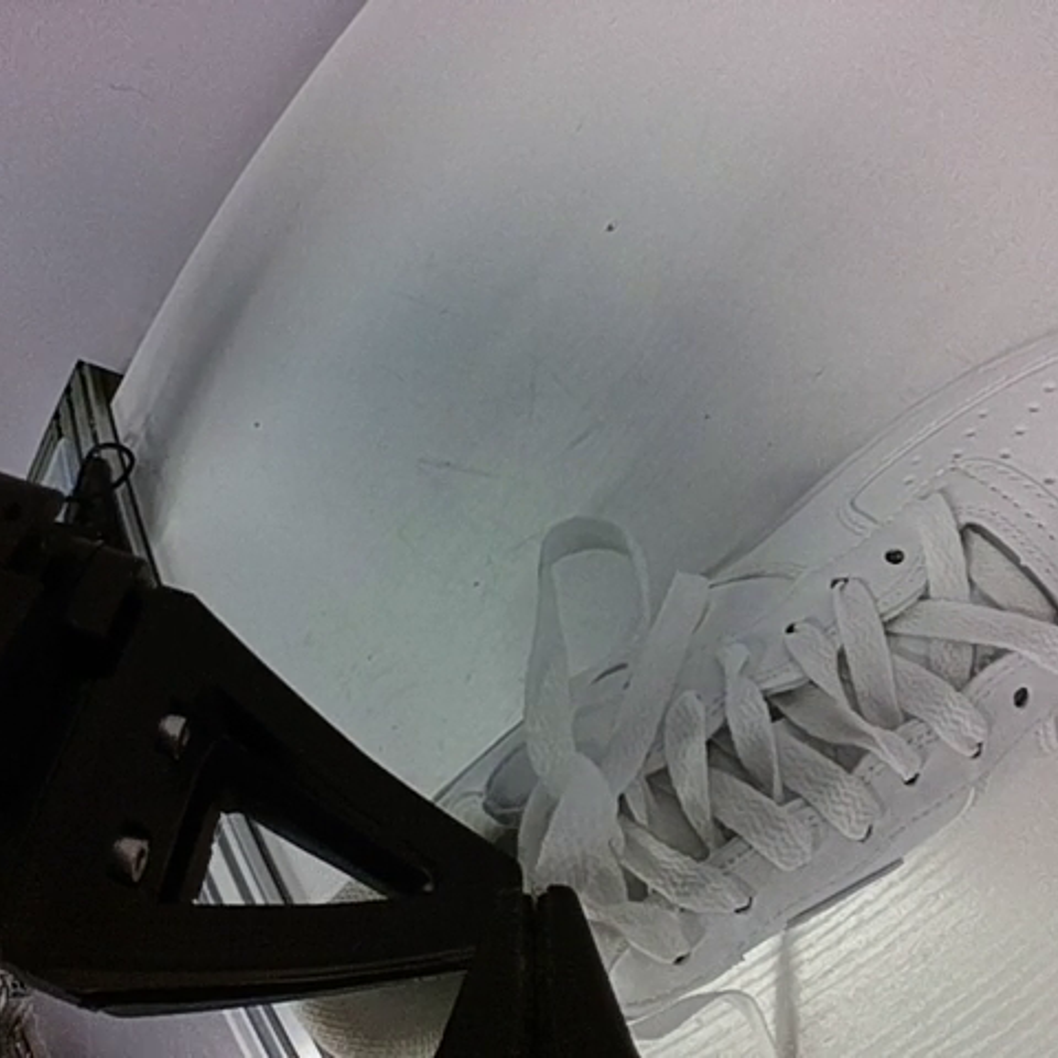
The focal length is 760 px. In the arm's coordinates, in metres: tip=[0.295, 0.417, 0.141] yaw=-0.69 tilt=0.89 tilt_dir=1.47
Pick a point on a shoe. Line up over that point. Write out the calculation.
Shoe: pixel (992, 574)
Spot straight below the gripper: (660, 868)
Error right in the picture ≈ 0.057 m
Error up in the picture ≈ 0.051 m
Picture right, in the arm's axes = (cos(yaw), sin(yaw)) = (cos(-0.69), sin(-0.69)) = (0.771, -0.637)
Picture up, in the arm's axes = (-sin(yaw), cos(yaw)) = (0.637, 0.771)
Move = error right * picture right + error up * picture up = 0.057 * (0.771, -0.637) + 0.051 * (0.637, 0.771) = (0.076, 0.003) m
Target = tip + move = (0.295, 0.417) + (0.076, 0.003) = (0.371, 0.420) m
Length of the move = sqrt(0.076^2 + 0.003^2) = 0.076 m
Lined up before moving (within 0.02 m)? 0.076 >= 0.02, so no
